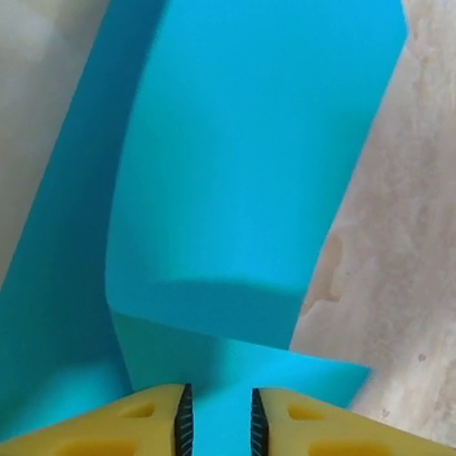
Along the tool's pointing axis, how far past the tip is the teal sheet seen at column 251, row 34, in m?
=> 0.058 m
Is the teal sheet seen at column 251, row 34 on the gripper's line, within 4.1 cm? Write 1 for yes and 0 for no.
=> 0
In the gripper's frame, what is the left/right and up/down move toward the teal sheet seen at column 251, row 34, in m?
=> right: 0.006 m, then up: 0.060 m
